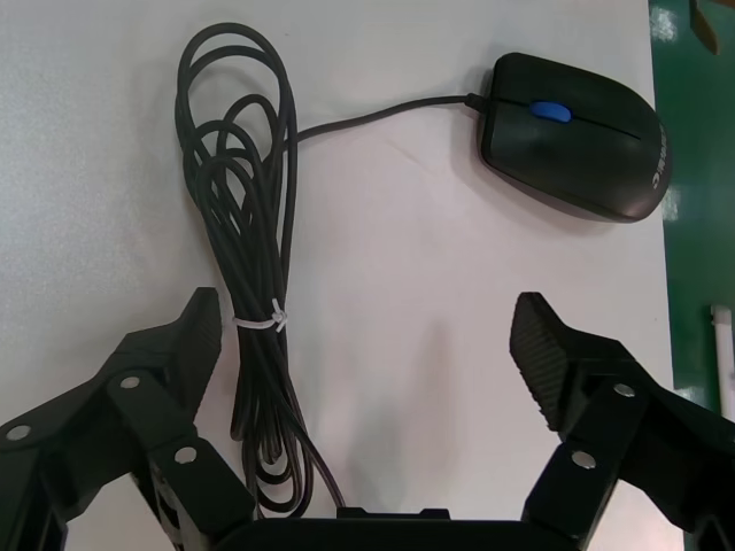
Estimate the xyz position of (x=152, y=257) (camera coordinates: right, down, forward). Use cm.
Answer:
(-7.6, -0.6, 17.1)

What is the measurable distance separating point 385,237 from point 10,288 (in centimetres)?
13.6

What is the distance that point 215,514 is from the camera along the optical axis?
0.071 m

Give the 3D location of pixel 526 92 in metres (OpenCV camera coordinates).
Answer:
(0.069, -0.080, 0.224)

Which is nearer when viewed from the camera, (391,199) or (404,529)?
(404,529)

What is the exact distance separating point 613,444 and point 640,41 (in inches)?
10.27

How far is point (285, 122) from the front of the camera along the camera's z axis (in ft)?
0.599

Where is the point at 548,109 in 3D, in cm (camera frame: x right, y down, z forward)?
(7.9, -7.3, 22.4)

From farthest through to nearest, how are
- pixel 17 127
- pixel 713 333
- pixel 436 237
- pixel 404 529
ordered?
pixel 713 333
pixel 436 237
pixel 17 127
pixel 404 529

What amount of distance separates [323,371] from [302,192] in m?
0.071

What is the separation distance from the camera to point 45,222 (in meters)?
0.158

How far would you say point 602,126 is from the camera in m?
0.231

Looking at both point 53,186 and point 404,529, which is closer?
point 404,529

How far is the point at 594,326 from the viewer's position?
256 mm

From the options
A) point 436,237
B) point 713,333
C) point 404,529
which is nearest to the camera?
point 404,529

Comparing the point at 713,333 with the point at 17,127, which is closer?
the point at 17,127

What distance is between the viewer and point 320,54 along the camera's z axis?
0.199 metres

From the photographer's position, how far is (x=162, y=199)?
0.568 ft

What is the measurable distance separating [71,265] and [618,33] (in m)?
0.280

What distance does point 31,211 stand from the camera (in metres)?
0.156

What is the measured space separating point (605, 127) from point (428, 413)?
15.1 cm

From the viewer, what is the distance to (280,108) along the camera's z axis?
7.12 inches

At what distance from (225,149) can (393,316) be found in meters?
0.094
